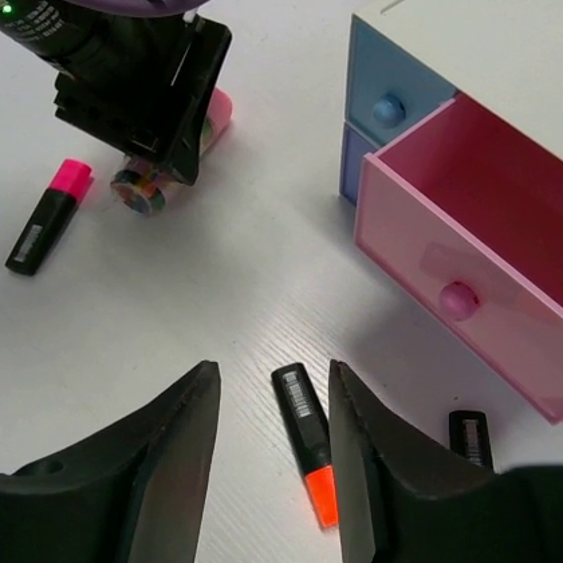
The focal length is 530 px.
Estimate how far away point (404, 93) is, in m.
0.299
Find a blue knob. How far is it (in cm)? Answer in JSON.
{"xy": [389, 111], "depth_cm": 30.7}
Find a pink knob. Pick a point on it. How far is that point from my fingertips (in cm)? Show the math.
Where the fingertips would meet: at (273, 373), depth ~ 14.9 cm
Pink knob: at (457, 299), depth ~ 25.0 cm
Forward = object depth - fingertip depth = 25.0 - 14.9 = 10.1 cm
Right of the fingertips ~ 8.4 cm
Down from the fingertips ~ -2.4 cm
Total distance = sqrt(forward**2 + right**2 + down**2) = sqrt(10.1**2 + 8.4**2 + (-2.4)**2) = 13.4 cm
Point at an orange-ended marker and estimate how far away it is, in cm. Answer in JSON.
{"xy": [304, 420], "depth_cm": 33.8}
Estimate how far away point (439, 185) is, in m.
0.322
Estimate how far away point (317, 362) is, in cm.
37.0
